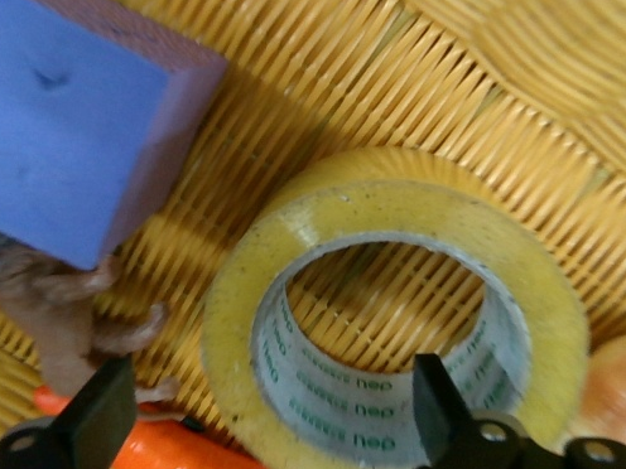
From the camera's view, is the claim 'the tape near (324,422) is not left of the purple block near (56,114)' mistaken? No
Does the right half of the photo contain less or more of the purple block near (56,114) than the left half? Less
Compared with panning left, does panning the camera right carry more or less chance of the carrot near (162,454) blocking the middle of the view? Less
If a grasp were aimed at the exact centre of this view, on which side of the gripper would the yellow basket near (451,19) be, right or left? Right
